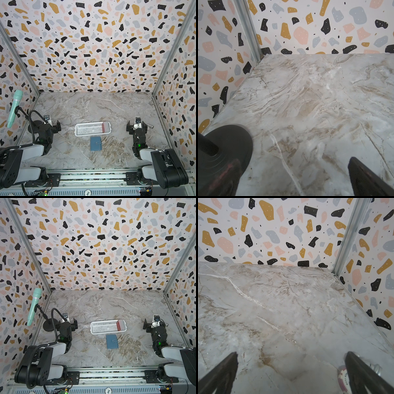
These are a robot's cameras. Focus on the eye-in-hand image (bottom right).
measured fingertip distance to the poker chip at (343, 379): 0.15 meters
